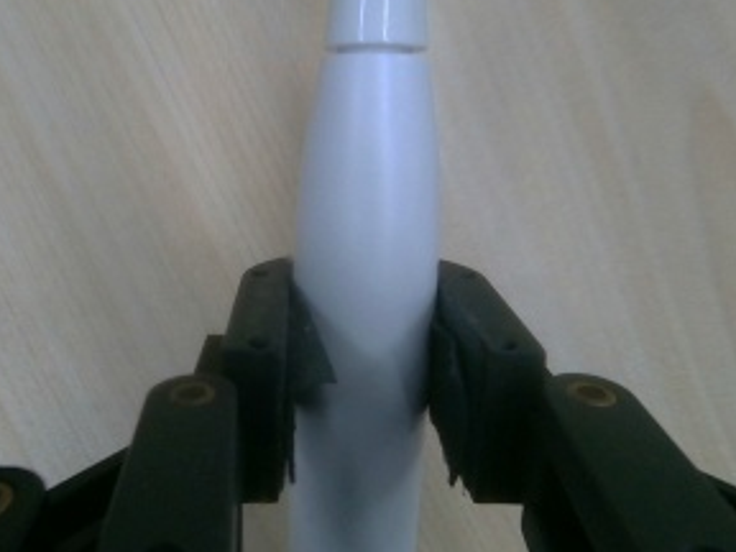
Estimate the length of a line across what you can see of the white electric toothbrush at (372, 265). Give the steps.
Physical span ≈ 2.2 cm
Opposite edges: (295, 264), (435, 267)
Apparent span = √((435 − 295)² + (267 − 264)²) = 140 px
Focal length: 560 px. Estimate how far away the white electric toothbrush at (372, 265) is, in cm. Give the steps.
Distance = focal length × physical span / apparent span = 560 × 2.2 / 140 = 8.8 cm
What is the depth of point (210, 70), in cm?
13.4
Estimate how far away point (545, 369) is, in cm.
7.2
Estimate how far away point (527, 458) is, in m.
0.074
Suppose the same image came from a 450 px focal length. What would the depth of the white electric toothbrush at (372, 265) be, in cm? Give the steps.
Distance = focal length × physical span / apparent span = 450 × 2.2 / 140 = 7.1 cm
